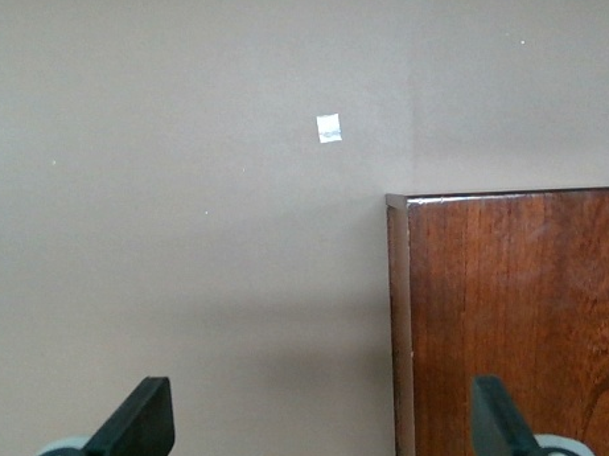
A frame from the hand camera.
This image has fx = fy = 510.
[INFO] the small pale tag at (328, 128) camera depth (cm): 56.3
[INFO] point (325, 132) distance to camera (cm): 56.4
[INFO] measured depth of point (488, 263) (cm): 35.5
